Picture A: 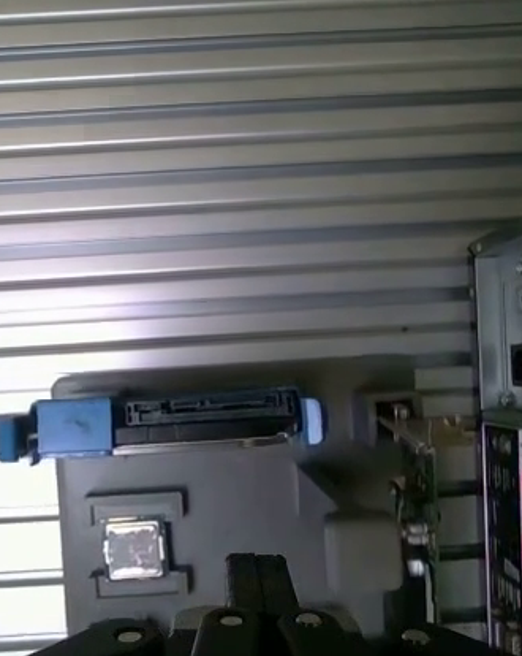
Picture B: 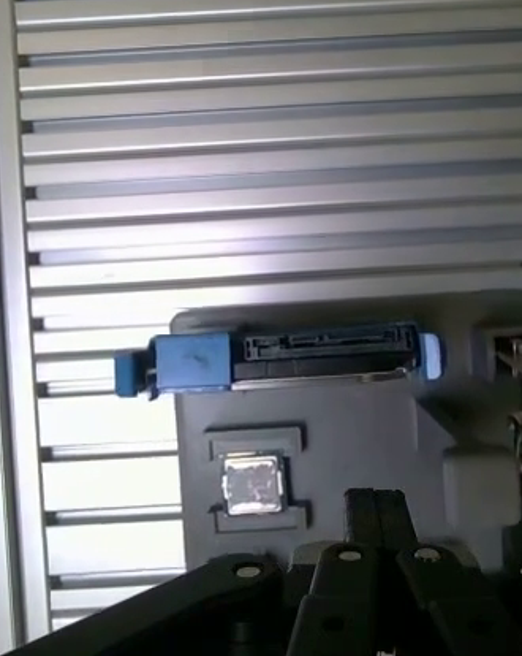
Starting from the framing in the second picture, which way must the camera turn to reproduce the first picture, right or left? Right
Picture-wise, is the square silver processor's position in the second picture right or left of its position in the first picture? Right
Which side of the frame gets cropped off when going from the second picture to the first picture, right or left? Left
